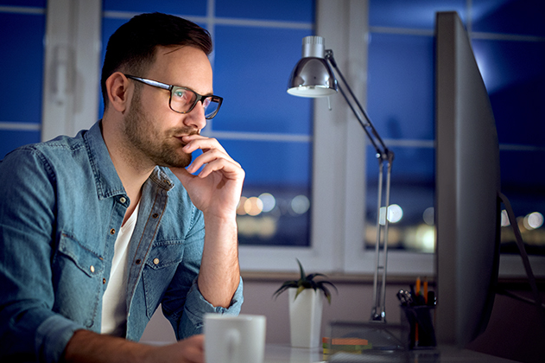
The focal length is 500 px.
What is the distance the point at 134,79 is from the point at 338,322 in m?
0.87

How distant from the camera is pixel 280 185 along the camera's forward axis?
7.46 feet

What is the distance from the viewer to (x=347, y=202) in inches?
87.5

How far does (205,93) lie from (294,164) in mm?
1036

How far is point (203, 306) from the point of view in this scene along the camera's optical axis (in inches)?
46.8

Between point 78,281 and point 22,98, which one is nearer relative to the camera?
point 78,281

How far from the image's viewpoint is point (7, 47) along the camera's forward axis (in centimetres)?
216

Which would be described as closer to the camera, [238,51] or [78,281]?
[78,281]

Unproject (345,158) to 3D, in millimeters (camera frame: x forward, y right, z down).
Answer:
(2251, 329, -103)

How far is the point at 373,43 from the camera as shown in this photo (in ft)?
7.70

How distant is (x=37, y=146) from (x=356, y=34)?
1622 mm

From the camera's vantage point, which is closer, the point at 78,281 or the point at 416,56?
the point at 78,281

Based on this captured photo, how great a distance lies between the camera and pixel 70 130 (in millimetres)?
2111

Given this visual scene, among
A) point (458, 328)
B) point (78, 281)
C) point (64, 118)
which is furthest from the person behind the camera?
point (64, 118)

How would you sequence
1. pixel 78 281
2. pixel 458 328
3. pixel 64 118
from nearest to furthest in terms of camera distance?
pixel 458 328
pixel 78 281
pixel 64 118

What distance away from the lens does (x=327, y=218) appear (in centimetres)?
222

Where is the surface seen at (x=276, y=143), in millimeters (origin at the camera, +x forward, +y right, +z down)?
(2286, 19, -172)

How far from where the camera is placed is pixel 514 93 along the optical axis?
2388 millimetres

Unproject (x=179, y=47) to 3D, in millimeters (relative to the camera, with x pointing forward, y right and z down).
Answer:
(1293, -242, -348)

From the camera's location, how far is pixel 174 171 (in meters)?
1.33

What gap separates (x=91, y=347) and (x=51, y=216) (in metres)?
0.36

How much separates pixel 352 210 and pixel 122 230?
4.00 feet

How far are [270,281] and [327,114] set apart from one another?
785mm
